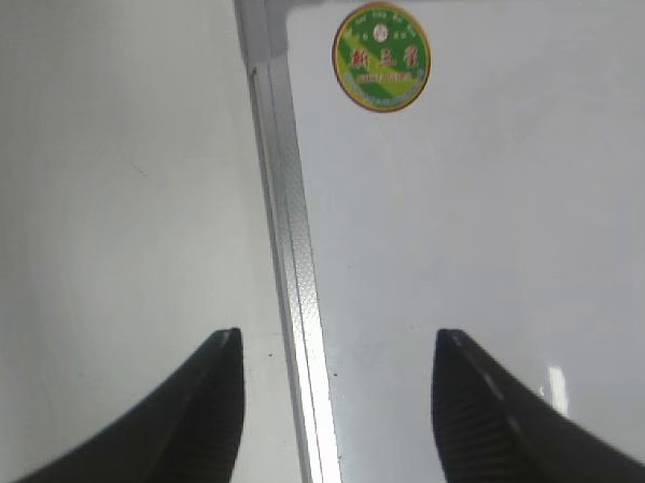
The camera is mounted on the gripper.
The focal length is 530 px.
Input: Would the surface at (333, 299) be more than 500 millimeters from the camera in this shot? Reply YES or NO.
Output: NO
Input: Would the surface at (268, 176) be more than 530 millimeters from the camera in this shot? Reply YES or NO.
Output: NO
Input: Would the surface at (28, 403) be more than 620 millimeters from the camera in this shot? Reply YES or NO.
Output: NO
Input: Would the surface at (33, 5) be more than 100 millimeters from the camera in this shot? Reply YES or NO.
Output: YES
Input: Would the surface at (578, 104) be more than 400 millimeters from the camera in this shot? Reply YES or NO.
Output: NO
